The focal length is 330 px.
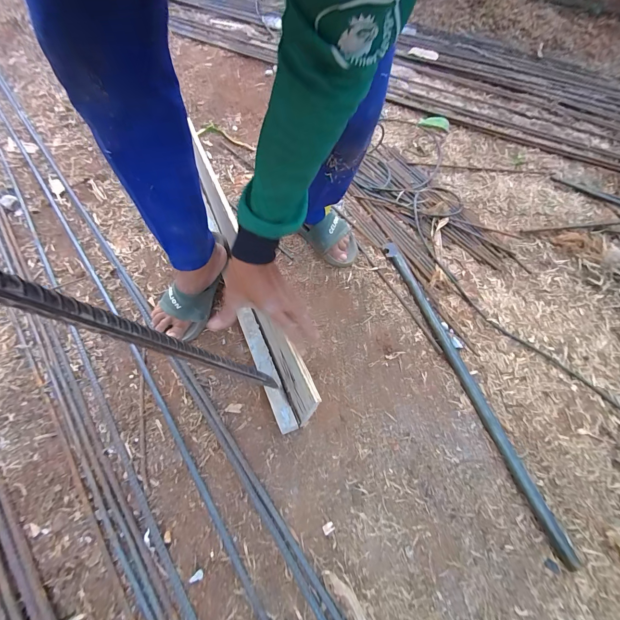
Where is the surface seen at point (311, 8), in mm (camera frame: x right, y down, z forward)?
(1, -231, 241)

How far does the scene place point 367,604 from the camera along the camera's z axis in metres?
0.557

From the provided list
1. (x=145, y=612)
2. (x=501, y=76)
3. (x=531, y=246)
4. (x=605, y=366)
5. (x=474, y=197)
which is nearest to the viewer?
(x=145, y=612)

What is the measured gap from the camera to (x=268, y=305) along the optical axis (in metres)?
0.449

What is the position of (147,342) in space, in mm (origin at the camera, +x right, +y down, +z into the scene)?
(-154, 30, 311)

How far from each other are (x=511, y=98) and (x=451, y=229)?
771mm

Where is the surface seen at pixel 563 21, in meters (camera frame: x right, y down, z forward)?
(1.305, -1.488, 1.623)

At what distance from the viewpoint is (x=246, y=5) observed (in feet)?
5.172

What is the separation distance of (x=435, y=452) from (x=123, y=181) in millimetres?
752

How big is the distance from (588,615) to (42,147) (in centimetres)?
169.5

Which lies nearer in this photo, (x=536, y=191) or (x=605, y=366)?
(x=605, y=366)

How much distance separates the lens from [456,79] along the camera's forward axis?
1291 mm

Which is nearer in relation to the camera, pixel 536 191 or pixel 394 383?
pixel 394 383

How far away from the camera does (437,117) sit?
116.5 cm

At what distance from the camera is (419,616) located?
55.6cm

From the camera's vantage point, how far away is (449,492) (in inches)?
25.25

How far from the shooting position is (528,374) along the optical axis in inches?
29.50

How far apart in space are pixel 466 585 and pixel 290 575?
30.3cm

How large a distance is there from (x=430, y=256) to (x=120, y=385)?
81.3cm

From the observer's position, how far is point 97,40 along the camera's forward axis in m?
0.343

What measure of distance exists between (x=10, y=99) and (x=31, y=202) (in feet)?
1.606

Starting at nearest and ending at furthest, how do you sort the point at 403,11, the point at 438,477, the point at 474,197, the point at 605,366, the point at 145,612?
1. the point at 403,11
2. the point at 145,612
3. the point at 438,477
4. the point at 605,366
5. the point at 474,197

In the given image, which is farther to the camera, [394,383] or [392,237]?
[392,237]
